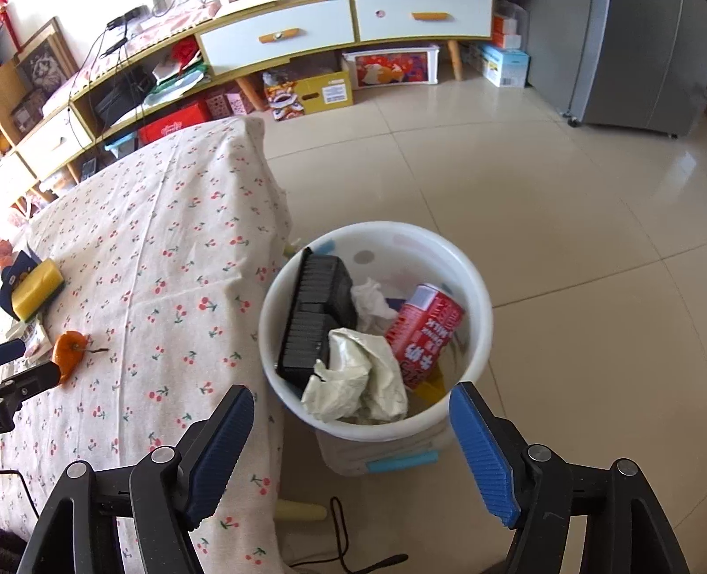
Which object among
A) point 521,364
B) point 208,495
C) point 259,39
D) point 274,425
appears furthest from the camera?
point 259,39

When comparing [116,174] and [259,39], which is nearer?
[116,174]

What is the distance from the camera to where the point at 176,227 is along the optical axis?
1.014 feet

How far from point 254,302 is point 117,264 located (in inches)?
7.60

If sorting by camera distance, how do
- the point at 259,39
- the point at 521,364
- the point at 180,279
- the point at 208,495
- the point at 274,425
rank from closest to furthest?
the point at 208,495 < the point at 274,425 < the point at 180,279 < the point at 521,364 < the point at 259,39

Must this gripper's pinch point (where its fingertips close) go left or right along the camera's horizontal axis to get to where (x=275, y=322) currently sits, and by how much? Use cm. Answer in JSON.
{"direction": "left", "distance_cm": 6.7}

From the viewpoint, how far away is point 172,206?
32.6 cm

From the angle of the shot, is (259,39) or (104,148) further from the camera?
(104,148)

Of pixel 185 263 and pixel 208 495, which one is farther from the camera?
pixel 185 263

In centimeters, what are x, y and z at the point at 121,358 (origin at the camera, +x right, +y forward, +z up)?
(-21.8, 23.7, -5.8)

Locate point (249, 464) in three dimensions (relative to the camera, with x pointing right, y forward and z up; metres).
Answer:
(-0.074, 0.196, -0.120)

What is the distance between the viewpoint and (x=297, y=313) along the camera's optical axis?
0.245m

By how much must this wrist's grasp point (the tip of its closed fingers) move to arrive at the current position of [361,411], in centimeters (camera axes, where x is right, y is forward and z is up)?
(0.5, 9.2, -4.7)

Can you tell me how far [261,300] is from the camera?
0.282 metres

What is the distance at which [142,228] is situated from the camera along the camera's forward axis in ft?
1.040

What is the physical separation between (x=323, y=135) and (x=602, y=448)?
1.082 meters

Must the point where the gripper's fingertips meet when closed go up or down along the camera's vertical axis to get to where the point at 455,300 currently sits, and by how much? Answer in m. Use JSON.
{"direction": "up", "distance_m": 0.033}

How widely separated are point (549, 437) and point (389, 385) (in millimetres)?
435

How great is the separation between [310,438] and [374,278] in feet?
1.039

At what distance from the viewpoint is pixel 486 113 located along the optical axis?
903mm

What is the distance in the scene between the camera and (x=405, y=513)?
427 mm

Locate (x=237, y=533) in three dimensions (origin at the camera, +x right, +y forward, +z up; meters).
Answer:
(-0.078, 0.160, -0.160)

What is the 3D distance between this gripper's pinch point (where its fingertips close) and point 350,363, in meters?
0.094

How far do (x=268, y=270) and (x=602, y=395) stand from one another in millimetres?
633

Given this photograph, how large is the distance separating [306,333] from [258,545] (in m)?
0.163

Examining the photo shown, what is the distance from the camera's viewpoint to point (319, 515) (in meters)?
0.412

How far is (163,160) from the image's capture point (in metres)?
0.384
